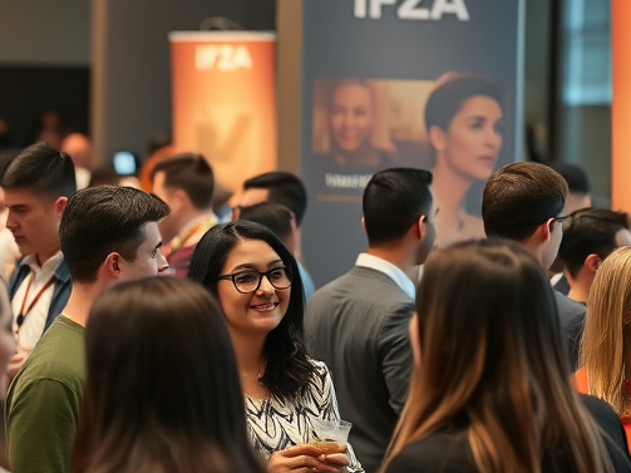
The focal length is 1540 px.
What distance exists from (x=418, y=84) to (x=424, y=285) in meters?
5.00

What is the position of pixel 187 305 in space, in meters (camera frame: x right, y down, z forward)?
(-0.17, 0.09, 2.01)

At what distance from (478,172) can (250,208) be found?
172 cm

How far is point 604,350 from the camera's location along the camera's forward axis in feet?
11.4

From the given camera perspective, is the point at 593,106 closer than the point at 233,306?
No

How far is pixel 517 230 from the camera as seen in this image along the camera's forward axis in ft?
13.4

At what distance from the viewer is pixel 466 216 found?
268 inches

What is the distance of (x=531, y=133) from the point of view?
17.1m

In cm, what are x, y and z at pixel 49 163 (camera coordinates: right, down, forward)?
(-76, -21, 436)

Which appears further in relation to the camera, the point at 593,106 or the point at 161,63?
the point at 593,106

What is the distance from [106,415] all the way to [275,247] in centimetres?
117

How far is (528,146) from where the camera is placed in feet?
55.8

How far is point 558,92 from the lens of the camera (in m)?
19.1

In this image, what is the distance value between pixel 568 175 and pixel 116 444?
18.3ft

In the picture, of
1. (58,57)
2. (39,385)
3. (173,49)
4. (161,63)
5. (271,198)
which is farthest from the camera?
(58,57)

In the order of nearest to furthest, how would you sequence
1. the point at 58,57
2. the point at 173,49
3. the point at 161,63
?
the point at 173,49
the point at 161,63
the point at 58,57

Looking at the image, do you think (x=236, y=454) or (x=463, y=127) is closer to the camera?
(x=236, y=454)

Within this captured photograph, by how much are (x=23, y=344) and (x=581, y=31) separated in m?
15.3

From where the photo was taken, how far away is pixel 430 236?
437 cm

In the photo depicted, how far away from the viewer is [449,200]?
6.86 meters

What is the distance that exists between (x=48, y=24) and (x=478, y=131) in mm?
11296

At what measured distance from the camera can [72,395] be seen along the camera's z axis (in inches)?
107

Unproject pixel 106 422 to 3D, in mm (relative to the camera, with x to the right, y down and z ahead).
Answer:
(-272, 242, 1993)
